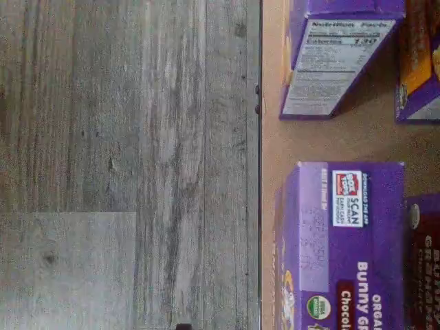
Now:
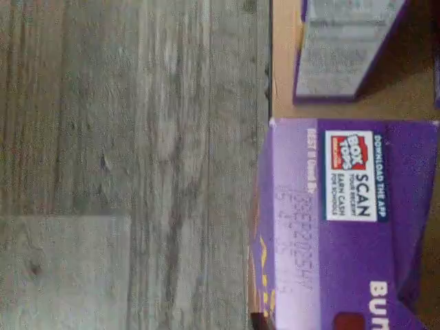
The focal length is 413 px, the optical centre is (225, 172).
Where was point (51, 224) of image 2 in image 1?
[64, 219]
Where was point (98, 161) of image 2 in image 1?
[106, 164]
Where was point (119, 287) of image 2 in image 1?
[126, 273]
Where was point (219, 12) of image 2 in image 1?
[213, 36]
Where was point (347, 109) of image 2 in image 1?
[322, 124]
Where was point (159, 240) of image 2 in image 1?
[162, 233]
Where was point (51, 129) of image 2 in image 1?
[63, 135]
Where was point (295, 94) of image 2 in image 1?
[282, 113]
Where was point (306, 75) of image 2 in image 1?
[293, 98]
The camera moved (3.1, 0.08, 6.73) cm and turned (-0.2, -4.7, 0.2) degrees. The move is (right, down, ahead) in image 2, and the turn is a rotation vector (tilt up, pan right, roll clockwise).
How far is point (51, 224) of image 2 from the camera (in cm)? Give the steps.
Match in image 1: (64, 219)
Lens distortion: small
Without the rotation = (64, 219) rotated by (0.2, 4.7, -0.2) degrees = (102, 217)
Parallax in x = 102 − 51 = 51 px
Pixels from centre = 102 − 225 = -123 px
Depth = (focal length × move right − pixels from centre × move ahead) ÷ parallax = (413 × 3.1 − (-123) × 6.73) ÷ 51 = (1280.3 − (-827.79)) ÷ 51 = 2108.09 ÷ 51 = 41.3 cm
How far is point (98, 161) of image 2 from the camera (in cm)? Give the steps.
Match in image 1: (106, 164)
Lens distortion: small
Without the rotation = (106, 164) rotated by (0.2, 4.7, -0.2) degrees = (142, 163)
Parallax in x = 142 − 98 = 44 px
Pixels from centre = 142 − 225 = -83 px
Depth = (focal length × move right − pixels from centre × move ahead) ÷ parallax = (413 × 3.1 − (-83) × 6.73) ÷ 44 = (1280.3 − (-558.59)) ÷ 44 = 1838.89 ÷ 44 = 41.8 cm
